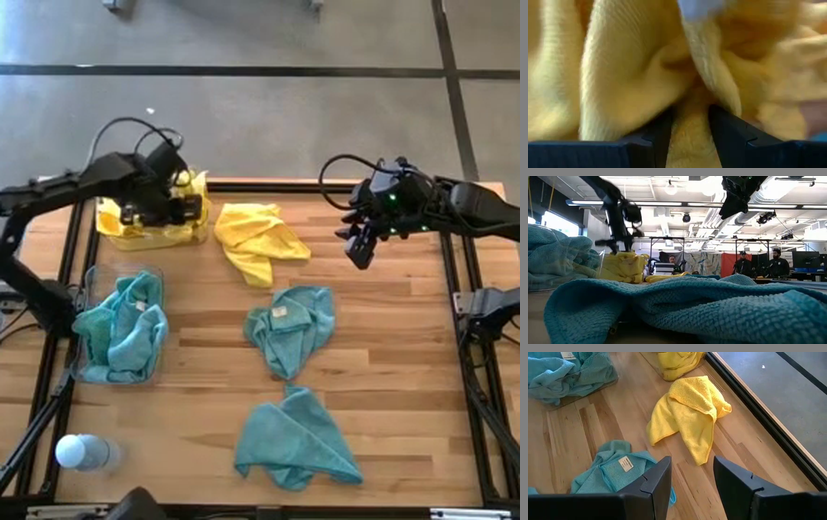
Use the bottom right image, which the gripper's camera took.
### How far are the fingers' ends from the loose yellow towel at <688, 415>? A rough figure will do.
27 cm

